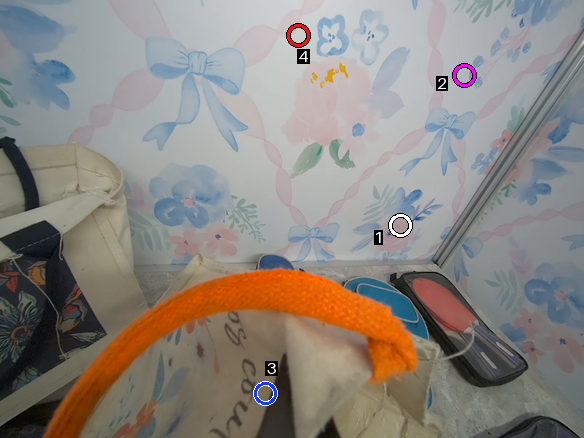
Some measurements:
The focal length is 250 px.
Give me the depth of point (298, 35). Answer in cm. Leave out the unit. 40.4
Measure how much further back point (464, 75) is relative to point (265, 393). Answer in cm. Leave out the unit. 42.9
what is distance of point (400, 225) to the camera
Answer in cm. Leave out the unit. 71.4
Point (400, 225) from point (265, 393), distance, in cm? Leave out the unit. 70.5
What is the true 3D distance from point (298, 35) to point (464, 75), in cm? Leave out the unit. 37.8
